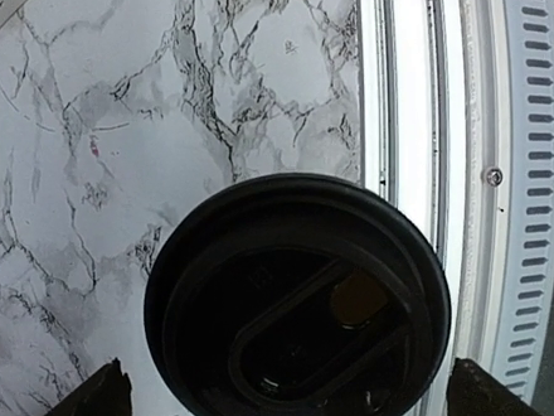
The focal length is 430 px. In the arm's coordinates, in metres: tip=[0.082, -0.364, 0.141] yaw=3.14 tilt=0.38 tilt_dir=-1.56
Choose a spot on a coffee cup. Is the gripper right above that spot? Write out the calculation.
Coffee cup: pixel (297, 313)
Going straight down, the gripper lands at: (288, 367)
Gap right in the image ~ 0.003 m
Gap up in the image ~ 0.016 m
Image right, in the arm's axes = (cos(yaw), sin(yaw)) = (cos(3.14), sin(3.14)) = (-1.000, 0.002)
Image up, in the arm's axes = (-sin(yaw), cos(yaw)) = (-0.002, -1.000)
Move = gap right * image right + gap up * image up = 0.003 * (-1.000, 0.002) + 0.016 * (-0.002, -1.000) = (-0.003, -0.016) m
New position = tip + move = (0.082, -0.364) + (-0.003, -0.016) = (0.079, -0.380) m
Length of the move = sqrt((-0.003)**2 + (-0.016)**2) = 0.016 m
Lined up (within 0.02 m)? 0.016 < 0.02, so yes
